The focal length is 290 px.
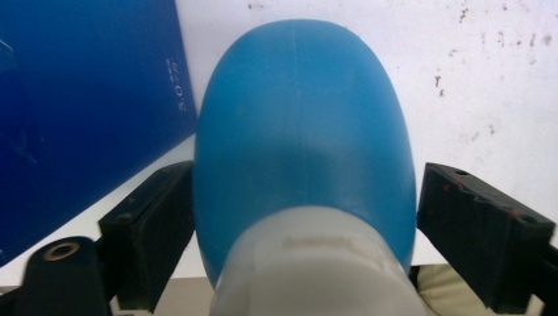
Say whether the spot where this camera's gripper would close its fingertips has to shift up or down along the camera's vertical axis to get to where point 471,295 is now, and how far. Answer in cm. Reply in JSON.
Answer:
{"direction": "down", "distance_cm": 18.8}

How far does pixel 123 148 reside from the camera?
0.117 metres

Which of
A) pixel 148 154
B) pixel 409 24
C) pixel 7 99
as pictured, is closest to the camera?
pixel 7 99

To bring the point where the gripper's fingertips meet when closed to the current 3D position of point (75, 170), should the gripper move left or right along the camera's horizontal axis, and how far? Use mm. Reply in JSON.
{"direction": "left", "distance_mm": 75}

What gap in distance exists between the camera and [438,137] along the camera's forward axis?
0.216 meters

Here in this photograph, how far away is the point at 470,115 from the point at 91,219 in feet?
1.023

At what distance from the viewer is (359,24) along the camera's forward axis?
192 millimetres

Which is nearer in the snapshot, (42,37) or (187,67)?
(42,37)

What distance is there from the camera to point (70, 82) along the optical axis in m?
0.091

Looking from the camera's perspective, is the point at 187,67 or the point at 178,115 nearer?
the point at 178,115

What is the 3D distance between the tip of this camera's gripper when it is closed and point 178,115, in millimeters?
104

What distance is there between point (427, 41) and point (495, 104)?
7.2cm

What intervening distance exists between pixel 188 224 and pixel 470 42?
8.50 inches

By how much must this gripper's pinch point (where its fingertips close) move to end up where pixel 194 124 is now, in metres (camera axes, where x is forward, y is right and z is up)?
(0.093, -0.071, 0.032)

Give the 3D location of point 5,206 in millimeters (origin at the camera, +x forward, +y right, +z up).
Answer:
(69, -66, -11)

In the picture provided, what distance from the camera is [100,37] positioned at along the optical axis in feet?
0.354

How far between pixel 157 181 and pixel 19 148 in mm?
34

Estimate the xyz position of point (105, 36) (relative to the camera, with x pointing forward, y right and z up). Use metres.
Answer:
(0.111, -0.068, 0.048)

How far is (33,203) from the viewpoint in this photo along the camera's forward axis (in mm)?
76

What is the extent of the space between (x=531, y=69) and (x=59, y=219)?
0.923 feet

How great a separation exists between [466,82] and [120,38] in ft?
0.717

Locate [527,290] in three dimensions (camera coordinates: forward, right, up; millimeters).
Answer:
(67, 59, -31)

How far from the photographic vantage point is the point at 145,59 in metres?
0.141

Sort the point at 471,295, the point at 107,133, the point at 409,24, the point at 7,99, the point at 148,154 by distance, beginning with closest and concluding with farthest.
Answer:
the point at 7,99 → the point at 107,133 → the point at 148,154 → the point at 409,24 → the point at 471,295

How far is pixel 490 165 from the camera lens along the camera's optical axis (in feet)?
0.733

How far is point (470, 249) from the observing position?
78 millimetres

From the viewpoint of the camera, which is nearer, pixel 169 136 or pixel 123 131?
pixel 123 131
